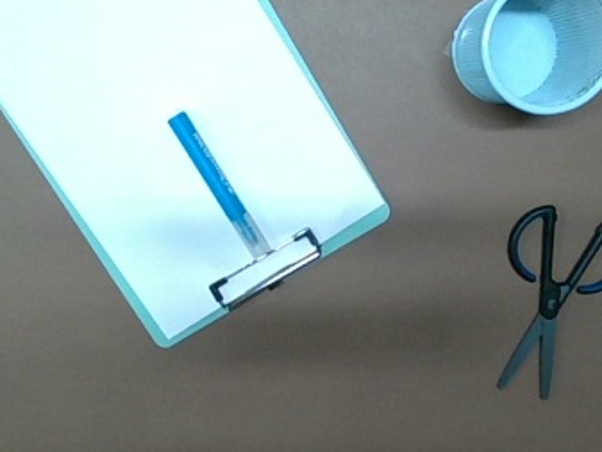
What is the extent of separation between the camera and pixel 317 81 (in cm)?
53.9

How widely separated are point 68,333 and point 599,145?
0.458 m

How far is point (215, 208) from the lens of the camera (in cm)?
55.4

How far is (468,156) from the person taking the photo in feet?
1.801

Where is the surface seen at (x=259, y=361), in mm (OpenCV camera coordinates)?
(-34, 114, 579)

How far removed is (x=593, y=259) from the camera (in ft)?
1.843

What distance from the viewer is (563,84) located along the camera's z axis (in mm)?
491

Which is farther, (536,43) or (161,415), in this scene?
(161,415)

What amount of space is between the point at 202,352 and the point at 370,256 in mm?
161

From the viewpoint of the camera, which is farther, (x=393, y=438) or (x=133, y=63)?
(x=393, y=438)

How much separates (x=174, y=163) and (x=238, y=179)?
0.052 meters

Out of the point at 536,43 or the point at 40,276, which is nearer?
the point at 536,43

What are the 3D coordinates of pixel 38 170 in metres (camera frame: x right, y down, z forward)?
(-0.209, -0.044, 0.551)

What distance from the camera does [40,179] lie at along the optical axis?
552 millimetres

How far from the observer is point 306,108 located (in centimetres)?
54.1

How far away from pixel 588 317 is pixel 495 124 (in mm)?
180

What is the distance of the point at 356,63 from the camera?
537mm

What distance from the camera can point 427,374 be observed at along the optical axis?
1.905 ft

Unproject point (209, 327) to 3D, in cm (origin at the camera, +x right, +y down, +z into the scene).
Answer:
(-7.6, 8.5, 57.4)

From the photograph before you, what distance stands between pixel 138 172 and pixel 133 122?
1.55 inches

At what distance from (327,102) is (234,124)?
0.074m
